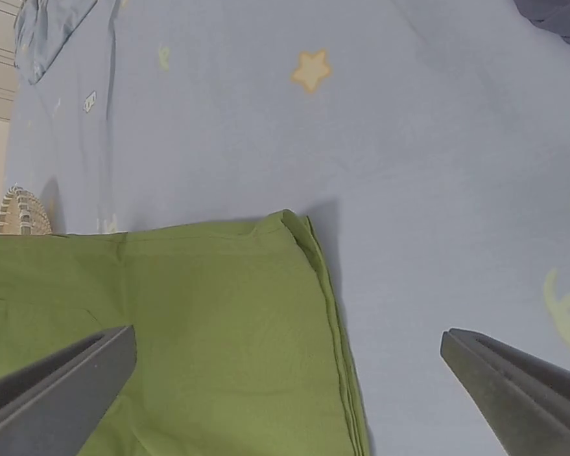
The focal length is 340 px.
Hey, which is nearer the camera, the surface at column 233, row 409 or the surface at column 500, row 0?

surface at column 500, row 0

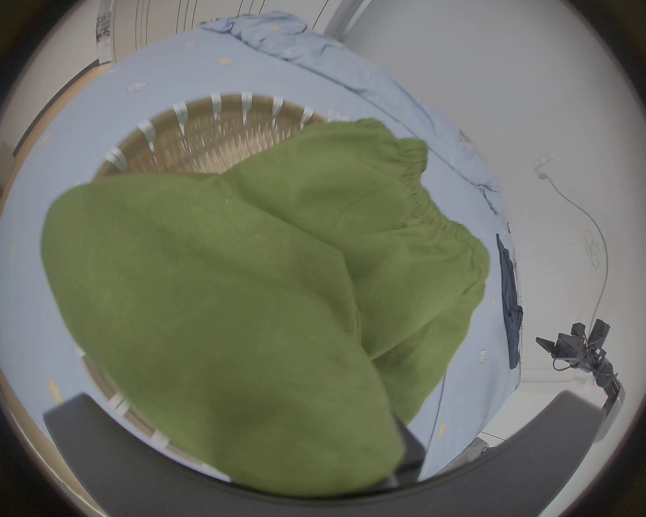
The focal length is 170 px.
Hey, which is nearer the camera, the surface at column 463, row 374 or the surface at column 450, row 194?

surface at column 463, row 374

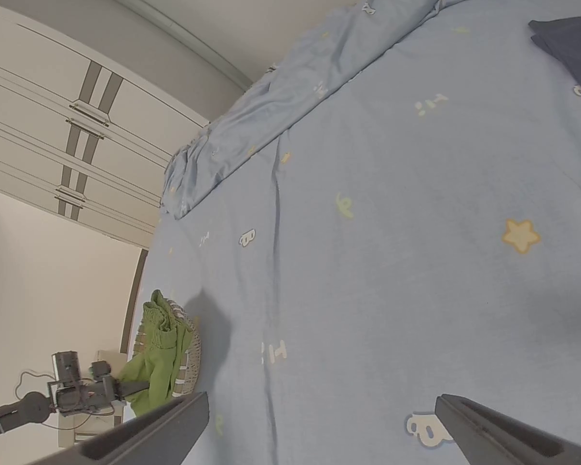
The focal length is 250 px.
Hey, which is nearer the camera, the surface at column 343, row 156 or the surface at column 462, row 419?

surface at column 462, row 419

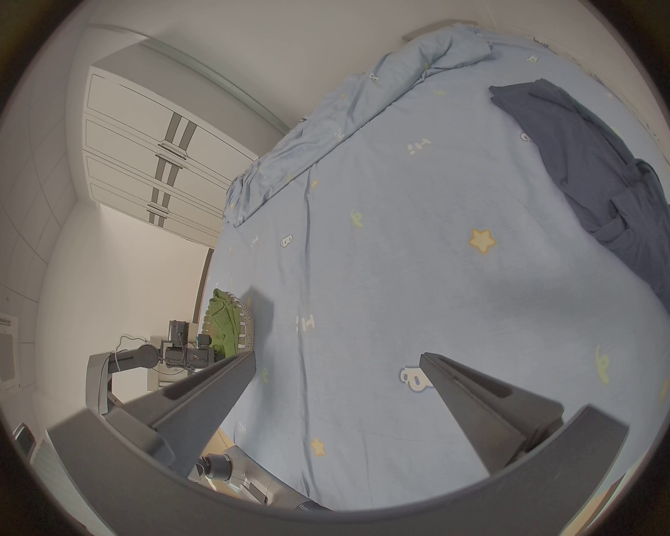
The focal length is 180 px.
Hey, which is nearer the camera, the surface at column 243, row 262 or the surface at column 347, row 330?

surface at column 347, row 330

